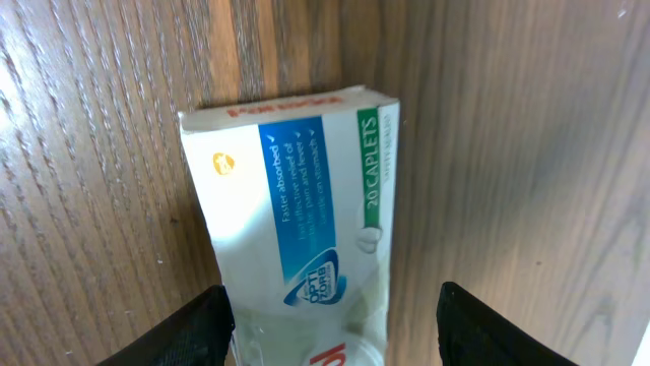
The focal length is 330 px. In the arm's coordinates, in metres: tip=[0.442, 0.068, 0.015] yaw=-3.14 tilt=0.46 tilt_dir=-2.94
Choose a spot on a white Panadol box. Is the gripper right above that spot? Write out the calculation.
White Panadol box: at (321, 300)
Where the gripper would land: (324, 300)
Offset right in the picture ≈ -0.002 m
Offset up in the picture ≈ 0.004 m
Picture right, in the arm's axes = (cos(yaw), sin(yaw)) = (cos(-3.14), sin(-3.14)) = (-1.000, -0.002)
Picture up, in the arm's axes = (-sin(yaw), cos(yaw)) = (0.002, -1.000)
Move = offset right × picture right + offset up × picture up = -0.002 × (-1.000, -0.002) + 0.004 × (0.002, -1.000) = (0.002, -0.004) m
Goal = tip + move = (0.442, 0.068) + (0.002, -0.004) = (0.444, 0.064) m
Distance to move = √(0.002² + (-0.004)²) = 0.004 m
Lined up (within 0.02 m)? 0.004 < 0.02, so yes
